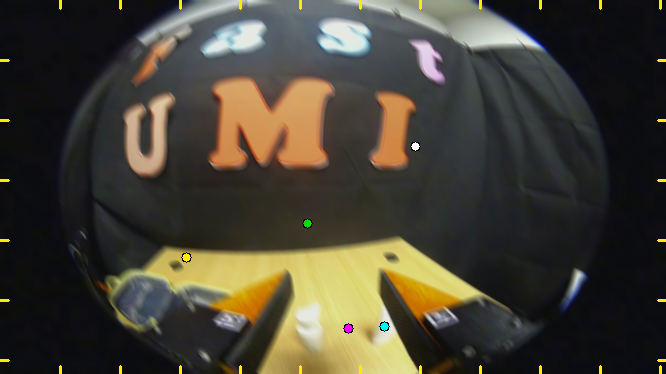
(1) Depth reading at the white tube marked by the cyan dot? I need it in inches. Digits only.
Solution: 9.3
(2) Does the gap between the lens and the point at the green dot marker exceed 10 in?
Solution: yes
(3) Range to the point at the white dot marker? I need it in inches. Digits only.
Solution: 25.4
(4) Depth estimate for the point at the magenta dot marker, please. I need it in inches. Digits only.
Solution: 12.4
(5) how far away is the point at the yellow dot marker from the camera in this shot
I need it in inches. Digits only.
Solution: 19.6
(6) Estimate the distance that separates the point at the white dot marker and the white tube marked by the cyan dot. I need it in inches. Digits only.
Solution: 25.6
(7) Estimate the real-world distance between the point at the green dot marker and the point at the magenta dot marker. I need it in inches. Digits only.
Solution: 16.2
